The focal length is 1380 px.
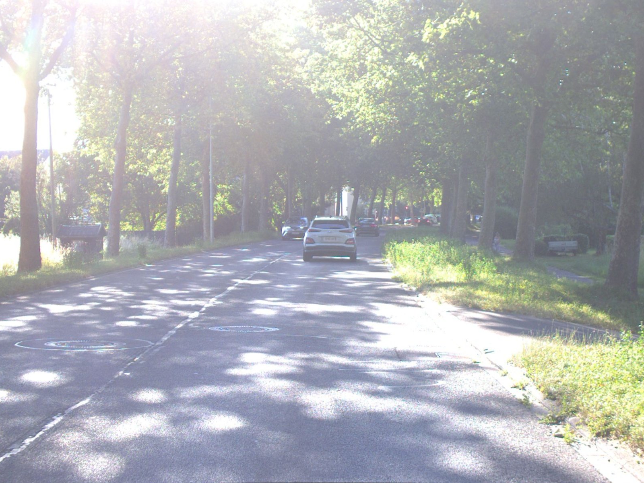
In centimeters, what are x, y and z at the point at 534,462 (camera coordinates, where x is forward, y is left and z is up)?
(873, -135, -139)

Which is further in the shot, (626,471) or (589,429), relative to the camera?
(589,429)

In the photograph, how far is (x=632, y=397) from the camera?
10.6 m

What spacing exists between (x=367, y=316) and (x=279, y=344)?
4530 mm

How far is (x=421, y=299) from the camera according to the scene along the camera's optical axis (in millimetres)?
25388

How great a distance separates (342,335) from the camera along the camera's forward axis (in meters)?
17.9

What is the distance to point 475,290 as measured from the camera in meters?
25.5

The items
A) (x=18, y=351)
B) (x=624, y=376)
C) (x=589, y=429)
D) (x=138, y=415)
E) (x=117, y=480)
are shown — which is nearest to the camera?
(x=117, y=480)

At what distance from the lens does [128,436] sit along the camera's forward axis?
9609mm

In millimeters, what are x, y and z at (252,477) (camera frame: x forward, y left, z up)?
(8143, 407, -1381)

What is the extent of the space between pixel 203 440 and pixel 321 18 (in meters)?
33.6

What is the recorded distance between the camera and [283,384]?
1267 centimetres

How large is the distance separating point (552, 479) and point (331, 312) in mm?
13728

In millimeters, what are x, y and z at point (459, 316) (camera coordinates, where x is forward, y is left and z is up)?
(20621, -2057, -1114)

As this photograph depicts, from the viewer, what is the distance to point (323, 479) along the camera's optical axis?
806cm

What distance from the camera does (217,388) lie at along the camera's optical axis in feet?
40.2

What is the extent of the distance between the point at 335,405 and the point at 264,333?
6946 millimetres

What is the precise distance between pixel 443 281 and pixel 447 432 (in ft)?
62.1

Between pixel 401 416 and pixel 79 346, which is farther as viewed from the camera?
pixel 79 346

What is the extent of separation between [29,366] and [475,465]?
6.85 metres

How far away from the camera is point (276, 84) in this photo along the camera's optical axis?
63.4 meters

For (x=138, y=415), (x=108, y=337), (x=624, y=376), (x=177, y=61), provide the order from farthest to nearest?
1. (x=177, y=61)
2. (x=108, y=337)
3. (x=624, y=376)
4. (x=138, y=415)

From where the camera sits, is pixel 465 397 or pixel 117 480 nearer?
pixel 117 480
